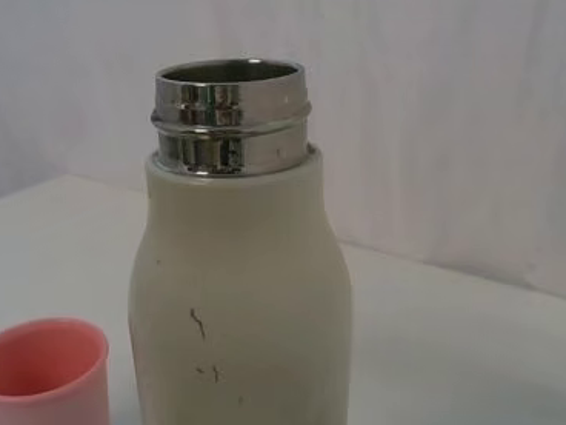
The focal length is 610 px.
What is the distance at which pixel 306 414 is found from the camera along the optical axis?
16.2 centimetres

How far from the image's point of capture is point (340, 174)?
0.562 metres

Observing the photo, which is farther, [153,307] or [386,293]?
[386,293]

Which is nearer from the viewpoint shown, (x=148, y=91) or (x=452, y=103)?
(x=452, y=103)

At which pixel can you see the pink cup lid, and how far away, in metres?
(43,413), 0.254 metres

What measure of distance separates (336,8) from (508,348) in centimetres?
29.1

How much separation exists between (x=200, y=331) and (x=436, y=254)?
42.0 cm

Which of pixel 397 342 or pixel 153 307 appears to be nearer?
pixel 153 307

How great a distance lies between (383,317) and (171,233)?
34.0 cm

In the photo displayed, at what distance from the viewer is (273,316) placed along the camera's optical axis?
0.488 ft

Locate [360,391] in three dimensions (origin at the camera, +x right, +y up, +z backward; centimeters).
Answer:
(4.9, -11.4, -38.2)

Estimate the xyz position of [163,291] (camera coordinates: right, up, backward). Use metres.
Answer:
(-0.031, -0.020, -0.153)

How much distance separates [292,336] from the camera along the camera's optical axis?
15.2cm

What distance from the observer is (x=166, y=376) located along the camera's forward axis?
15.8 centimetres

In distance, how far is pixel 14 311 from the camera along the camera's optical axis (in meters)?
0.474

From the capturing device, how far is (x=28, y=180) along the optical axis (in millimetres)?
799

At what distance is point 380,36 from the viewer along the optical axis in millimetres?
494

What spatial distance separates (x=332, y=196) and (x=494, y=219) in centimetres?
14.5
